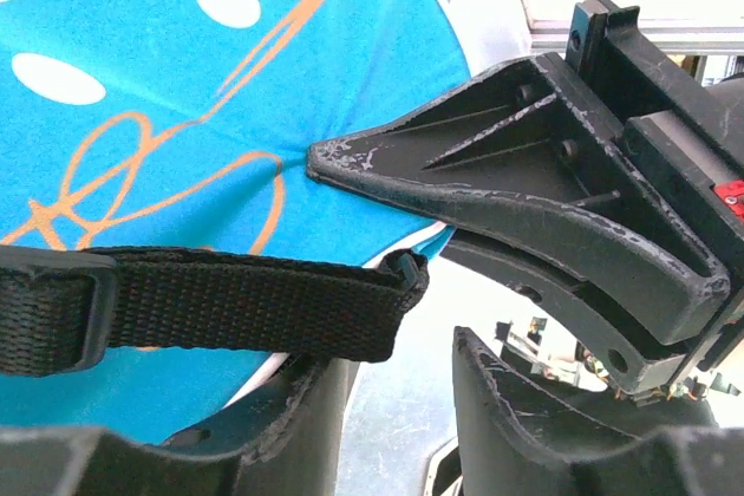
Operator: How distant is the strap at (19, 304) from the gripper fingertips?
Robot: 9.3 cm
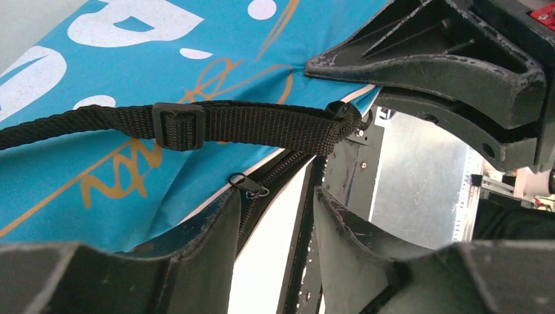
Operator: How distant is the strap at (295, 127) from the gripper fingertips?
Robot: 4.0 cm
